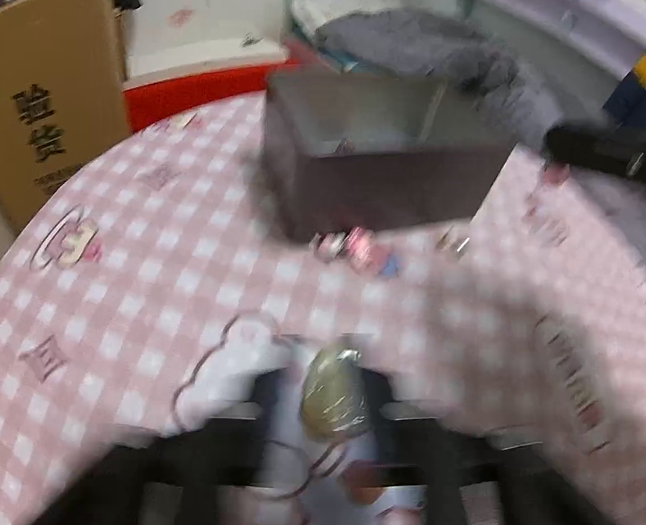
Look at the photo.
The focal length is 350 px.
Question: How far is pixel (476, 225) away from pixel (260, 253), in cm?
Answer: 16 cm.

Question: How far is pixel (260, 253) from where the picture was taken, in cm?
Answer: 19 cm.

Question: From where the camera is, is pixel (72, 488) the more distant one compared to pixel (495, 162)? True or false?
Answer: False.

